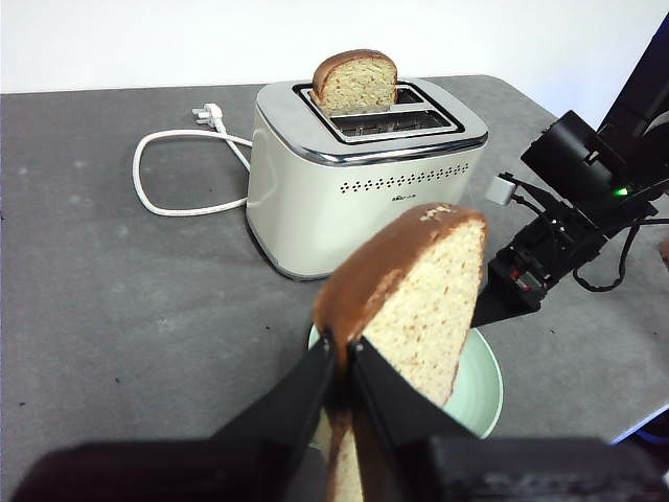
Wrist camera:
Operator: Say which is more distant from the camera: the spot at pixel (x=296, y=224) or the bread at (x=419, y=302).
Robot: The spot at pixel (x=296, y=224)
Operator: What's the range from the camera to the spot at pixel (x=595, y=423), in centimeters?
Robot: 50 centimeters
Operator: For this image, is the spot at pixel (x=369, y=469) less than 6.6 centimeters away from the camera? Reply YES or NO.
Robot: NO
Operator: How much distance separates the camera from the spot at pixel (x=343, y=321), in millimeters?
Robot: 123 millimeters
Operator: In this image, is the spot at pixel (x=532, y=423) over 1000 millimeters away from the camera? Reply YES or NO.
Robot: NO
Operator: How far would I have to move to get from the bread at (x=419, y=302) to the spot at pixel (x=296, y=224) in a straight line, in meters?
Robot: 0.35 meters
